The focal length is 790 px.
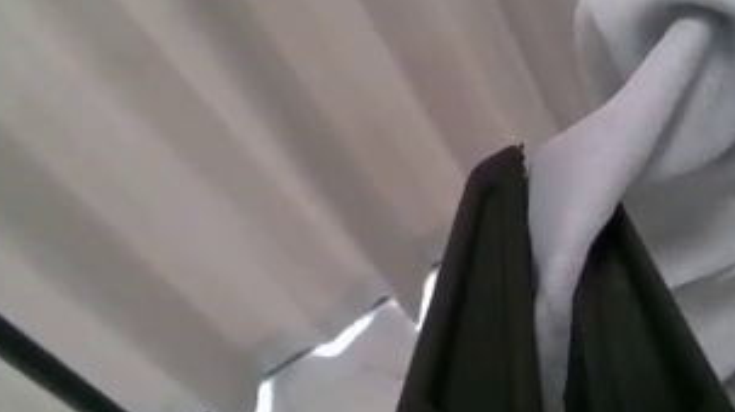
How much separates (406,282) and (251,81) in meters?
0.518

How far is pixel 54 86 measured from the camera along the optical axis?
1184 millimetres

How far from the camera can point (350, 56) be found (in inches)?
51.23

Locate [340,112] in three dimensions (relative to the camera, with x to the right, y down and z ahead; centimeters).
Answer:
(-4.1, -15.8, 135.6)

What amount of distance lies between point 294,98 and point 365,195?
24.3cm

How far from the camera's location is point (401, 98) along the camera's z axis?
1373mm

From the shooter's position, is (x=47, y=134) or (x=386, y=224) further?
(x=386, y=224)

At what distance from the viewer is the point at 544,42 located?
1.376 meters

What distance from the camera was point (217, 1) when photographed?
1179 mm

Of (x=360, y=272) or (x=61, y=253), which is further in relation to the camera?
(x=360, y=272)

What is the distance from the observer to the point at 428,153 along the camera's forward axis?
1456 millimetres

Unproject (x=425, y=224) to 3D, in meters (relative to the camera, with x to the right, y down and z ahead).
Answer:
(0.117, 0.036, 1.550)

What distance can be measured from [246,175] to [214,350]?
1.240 feet

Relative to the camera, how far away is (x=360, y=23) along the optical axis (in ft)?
4.170

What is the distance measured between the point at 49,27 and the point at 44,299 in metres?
0.461

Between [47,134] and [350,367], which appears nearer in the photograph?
[47,134]

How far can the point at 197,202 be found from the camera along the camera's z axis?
4.476ft

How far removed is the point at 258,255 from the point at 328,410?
13.34 inches

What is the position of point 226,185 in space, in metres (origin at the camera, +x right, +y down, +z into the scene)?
(-0.231, -0.034, 1.364)

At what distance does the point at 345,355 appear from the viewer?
63.93 inches

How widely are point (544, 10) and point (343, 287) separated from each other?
0.653 meters
